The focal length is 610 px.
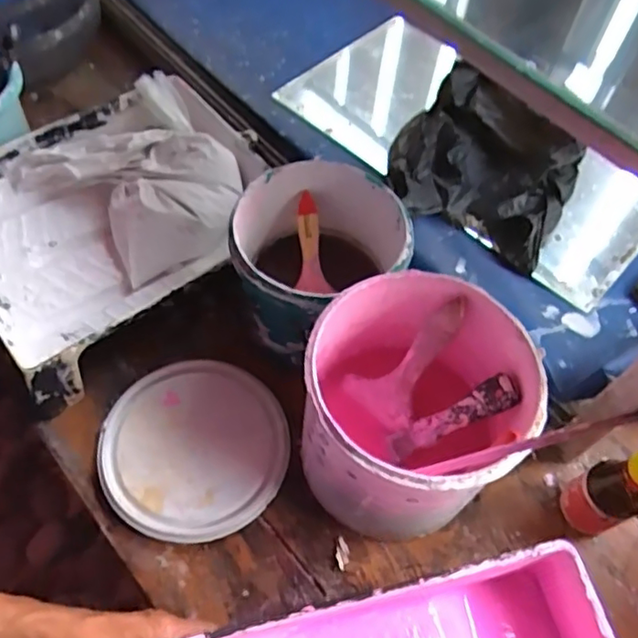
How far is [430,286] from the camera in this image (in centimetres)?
51.6

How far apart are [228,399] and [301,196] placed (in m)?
0.22

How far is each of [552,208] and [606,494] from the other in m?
0.35

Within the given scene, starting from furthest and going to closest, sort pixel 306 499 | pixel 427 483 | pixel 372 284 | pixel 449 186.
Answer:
1. pixel 449 186
2. pixel 306 499
3. pixel 372 284
4. pixel 427 483

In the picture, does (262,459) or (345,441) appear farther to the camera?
(262,459)

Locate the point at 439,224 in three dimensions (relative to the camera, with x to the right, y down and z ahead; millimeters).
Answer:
(142, -112, 723)

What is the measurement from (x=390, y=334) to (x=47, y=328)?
35.5 cm

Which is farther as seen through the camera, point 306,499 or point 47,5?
point 47,5

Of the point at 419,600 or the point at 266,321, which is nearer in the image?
the point at 419,600

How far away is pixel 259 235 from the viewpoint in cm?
64.1

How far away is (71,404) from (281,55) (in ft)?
2.06

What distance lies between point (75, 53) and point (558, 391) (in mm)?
781

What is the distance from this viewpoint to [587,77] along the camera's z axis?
128.0 cm

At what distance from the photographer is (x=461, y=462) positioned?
1.494 feet

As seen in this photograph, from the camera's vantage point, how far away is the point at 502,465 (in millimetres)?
431

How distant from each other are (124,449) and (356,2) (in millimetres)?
714

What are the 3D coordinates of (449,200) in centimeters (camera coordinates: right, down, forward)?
(15.6, -14.2, 73.3)

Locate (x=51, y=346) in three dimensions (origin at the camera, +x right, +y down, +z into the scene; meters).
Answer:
(-0.263, 0.027, 0.603)

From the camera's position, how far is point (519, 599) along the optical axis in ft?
1.76

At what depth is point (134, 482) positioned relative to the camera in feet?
1.91

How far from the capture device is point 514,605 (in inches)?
21.01

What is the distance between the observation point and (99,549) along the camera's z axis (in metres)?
1.27

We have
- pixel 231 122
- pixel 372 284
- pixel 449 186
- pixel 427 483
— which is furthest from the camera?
pixel 231 122
